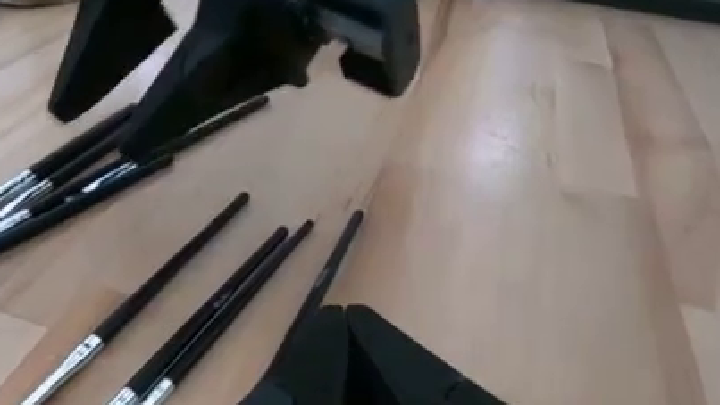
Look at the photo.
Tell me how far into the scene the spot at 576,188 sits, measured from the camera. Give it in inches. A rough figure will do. 13 inches
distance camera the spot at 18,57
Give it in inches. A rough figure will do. 15 inches
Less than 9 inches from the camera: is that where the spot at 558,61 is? Nope
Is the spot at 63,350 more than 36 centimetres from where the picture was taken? Nope
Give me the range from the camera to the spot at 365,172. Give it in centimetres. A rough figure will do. 31 centimetres
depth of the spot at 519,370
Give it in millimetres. 216 millimetres
